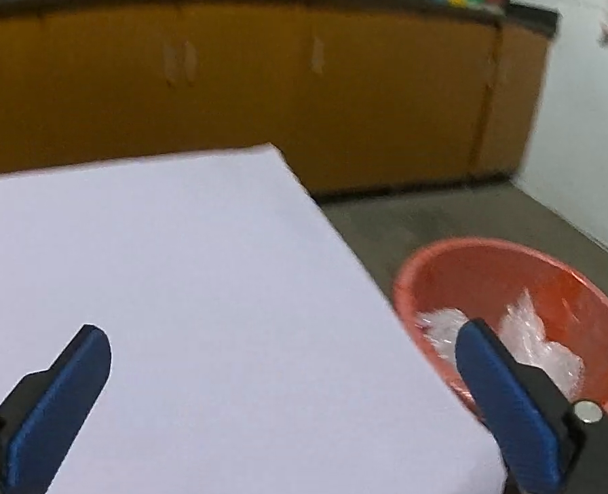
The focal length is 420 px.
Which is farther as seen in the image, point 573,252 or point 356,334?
point 573,252

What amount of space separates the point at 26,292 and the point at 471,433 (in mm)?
389

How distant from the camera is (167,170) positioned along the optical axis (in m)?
0.548

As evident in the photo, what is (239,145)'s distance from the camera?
1243 millimetres

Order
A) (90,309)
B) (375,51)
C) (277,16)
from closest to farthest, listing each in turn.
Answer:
(90,309) → (277,16) → (375,51)

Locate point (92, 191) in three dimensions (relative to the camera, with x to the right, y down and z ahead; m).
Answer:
(-0.271, -0.068, 0.485)

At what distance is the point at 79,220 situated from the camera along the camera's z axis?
0.427 metres

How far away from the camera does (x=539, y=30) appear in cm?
139.0

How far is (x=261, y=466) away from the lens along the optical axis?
0.775 feet

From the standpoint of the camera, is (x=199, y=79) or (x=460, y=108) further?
(x=460, y=108)

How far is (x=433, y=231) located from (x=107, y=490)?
1.391 metres

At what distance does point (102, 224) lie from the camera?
1.408 ft

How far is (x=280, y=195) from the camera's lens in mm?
506

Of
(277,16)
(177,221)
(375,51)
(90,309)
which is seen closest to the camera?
(90,309)

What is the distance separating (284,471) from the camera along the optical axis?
0.234 metres

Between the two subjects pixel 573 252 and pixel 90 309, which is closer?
pixel 90 309

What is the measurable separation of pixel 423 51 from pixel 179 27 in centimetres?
80.9

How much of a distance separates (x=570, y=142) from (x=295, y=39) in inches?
49.51

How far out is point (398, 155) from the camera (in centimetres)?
148.6

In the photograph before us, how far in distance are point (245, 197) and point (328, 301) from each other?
19.9 cm

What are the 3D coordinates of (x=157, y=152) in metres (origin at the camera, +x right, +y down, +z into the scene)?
(-0.431, -0.275, 1.157)

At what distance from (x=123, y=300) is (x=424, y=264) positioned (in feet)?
1.000

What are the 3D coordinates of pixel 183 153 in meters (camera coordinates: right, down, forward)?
(-0.359, -0.277, 1.189)
